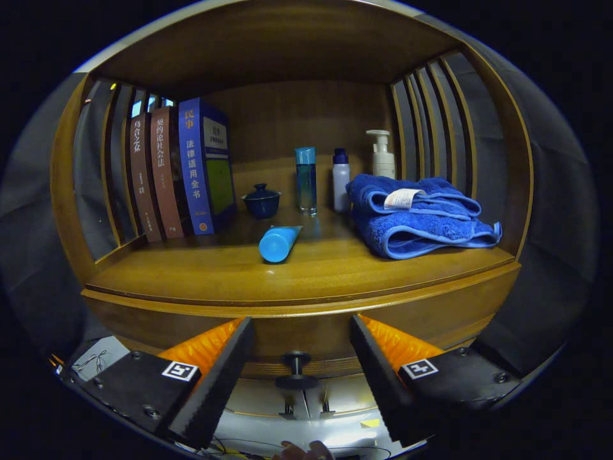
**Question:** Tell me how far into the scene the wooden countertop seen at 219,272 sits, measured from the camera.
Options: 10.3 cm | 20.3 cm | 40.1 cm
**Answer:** 20.3 cm

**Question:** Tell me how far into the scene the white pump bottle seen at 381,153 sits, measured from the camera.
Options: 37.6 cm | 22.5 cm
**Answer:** 37.6 cm

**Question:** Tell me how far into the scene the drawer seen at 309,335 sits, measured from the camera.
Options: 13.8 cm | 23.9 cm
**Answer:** 13.8 cm

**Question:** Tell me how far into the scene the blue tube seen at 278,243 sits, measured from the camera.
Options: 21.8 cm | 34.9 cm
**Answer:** 21.8 cm

